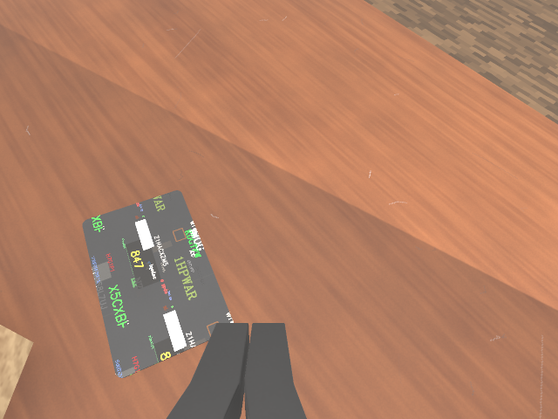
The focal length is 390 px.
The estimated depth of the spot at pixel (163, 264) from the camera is 20 centimetres.
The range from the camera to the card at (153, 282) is 19 centimetres.
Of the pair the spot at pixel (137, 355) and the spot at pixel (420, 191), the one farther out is the spot at pixel (420, 191).
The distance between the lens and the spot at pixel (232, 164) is 23 centimetres.
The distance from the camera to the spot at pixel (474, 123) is 26 centimetres.
